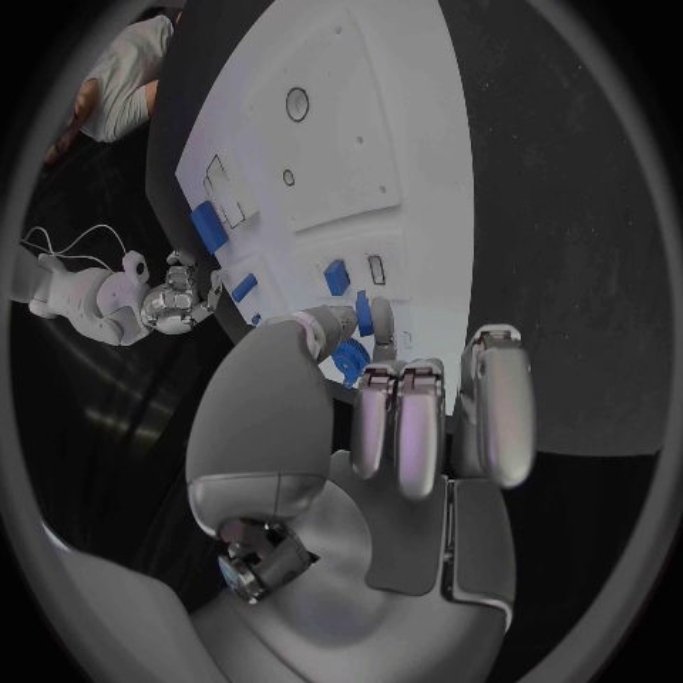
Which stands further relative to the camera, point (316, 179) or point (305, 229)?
point (305, 229)

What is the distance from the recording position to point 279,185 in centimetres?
14.6

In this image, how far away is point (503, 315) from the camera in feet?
0.42

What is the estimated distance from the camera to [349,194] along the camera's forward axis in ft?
0.41

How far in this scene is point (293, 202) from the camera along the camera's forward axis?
15.1cm

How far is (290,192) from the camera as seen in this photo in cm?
14.5

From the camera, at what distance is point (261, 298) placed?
0.879 ft

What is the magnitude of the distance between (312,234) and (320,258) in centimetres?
2.1

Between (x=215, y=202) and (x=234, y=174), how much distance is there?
0.07 metres

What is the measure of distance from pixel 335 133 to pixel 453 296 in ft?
0.43

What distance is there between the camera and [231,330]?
49.5cm

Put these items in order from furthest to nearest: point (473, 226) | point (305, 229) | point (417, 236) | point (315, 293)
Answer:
1. point (315, 293)
2. point (305, 229)
3. point (417, 236)
4. point (473, 226)

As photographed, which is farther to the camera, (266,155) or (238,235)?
(238,235)

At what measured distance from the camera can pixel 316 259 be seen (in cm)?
18.0

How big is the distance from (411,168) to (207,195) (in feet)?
0.89

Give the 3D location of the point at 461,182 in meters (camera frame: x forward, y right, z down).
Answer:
(0.091, 0.073, -0.080)

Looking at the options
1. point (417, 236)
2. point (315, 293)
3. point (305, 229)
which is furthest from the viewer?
point (315, 293)

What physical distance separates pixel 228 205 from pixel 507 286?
28.1 centimetres

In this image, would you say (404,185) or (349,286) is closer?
(404,185)

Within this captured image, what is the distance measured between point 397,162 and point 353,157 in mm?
30

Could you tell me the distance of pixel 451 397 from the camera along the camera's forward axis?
0.712ft

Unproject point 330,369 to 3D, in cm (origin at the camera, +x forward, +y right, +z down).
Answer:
(32.5, -2.3, 3.7)

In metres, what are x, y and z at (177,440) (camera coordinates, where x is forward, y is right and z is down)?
(0.769, -0.911, 0.430)
